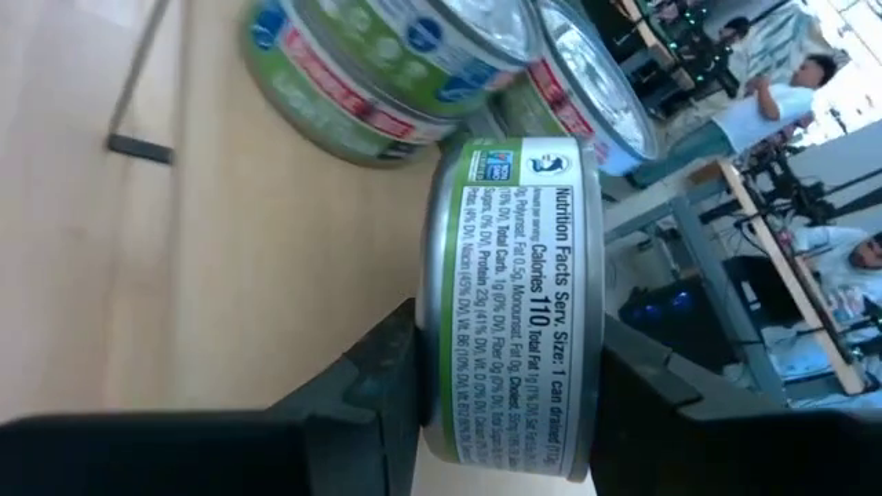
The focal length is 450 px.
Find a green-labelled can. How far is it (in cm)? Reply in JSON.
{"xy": [513, 310], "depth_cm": 7.9}
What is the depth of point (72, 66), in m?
0.253
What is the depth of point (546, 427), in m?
0.082
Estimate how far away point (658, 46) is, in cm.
261.0
